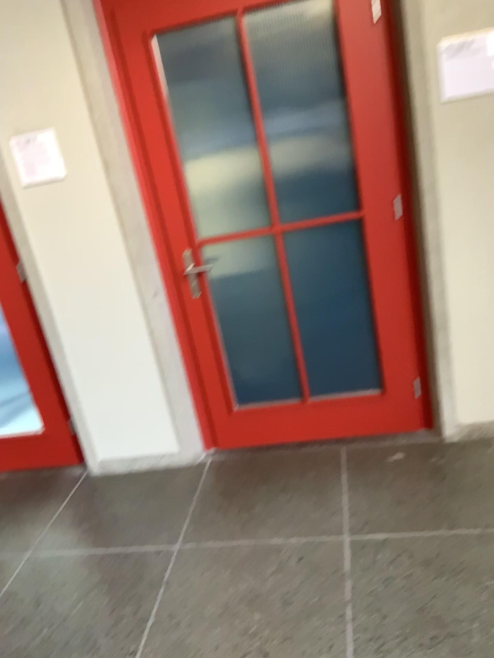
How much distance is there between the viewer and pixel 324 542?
212 cm

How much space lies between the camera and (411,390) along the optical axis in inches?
106

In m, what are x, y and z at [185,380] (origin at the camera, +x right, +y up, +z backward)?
(-0.32, -0.27, -2.80)

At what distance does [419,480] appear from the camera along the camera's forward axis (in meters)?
2.37

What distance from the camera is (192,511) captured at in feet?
8.07

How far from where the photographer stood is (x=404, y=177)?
92.8 inches

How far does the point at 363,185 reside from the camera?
236 centimetres

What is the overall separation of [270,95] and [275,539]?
71.7 inches

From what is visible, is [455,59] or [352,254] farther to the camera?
[352,254]

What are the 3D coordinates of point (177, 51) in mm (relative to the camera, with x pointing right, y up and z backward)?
(-419, 1644, -3301)

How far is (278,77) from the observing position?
230cm

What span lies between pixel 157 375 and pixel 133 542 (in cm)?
78

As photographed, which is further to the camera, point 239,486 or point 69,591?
point 239,486

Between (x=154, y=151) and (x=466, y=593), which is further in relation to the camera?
(x=154, y=151)

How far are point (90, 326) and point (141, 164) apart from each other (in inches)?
32.0

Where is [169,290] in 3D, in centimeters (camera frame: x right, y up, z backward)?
(-37, 18, -265)

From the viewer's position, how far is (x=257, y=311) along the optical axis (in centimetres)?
360

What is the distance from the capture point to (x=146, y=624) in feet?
6.28

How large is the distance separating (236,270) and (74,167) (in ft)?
4.44

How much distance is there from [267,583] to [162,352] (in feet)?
3.84

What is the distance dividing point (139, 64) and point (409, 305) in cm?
157

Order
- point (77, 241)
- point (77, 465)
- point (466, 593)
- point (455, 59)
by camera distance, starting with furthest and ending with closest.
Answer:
1. point (77, 465)
2. point (77, 241)
3. point (455, 59)
4. point (466, 593)

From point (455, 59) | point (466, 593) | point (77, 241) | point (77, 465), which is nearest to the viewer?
point (466, 593)
